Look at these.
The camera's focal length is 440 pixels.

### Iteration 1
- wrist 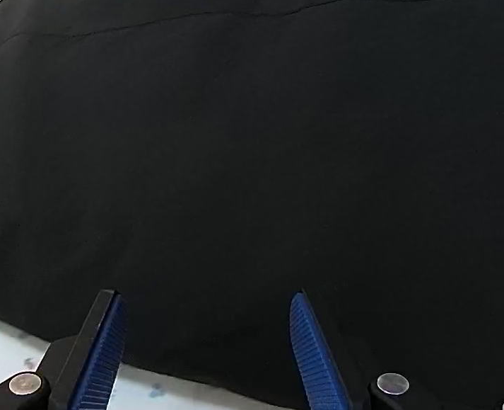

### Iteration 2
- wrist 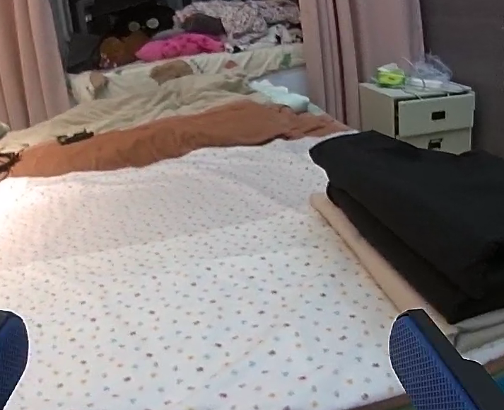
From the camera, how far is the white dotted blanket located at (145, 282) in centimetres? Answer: Approx. 65.6 centimetres
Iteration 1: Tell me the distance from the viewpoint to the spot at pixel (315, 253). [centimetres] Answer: Approx. 17.5 centimetres
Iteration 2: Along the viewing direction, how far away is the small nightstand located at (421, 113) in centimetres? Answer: Approx. 184.7 centimetres
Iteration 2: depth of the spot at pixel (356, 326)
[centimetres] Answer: Approx. 52.0 centimetres
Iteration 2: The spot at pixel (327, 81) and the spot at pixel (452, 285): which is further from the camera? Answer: The spot at pixel (327, 81)
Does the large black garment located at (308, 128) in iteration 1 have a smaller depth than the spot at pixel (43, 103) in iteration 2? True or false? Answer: True
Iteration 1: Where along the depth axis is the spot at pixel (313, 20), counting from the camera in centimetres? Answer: Approx. 24.6 centimetres
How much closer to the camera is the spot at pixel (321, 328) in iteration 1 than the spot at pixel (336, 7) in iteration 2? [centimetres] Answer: 188.0 centimetres
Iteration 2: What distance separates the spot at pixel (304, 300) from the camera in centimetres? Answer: Approx. 57.7 centimetres
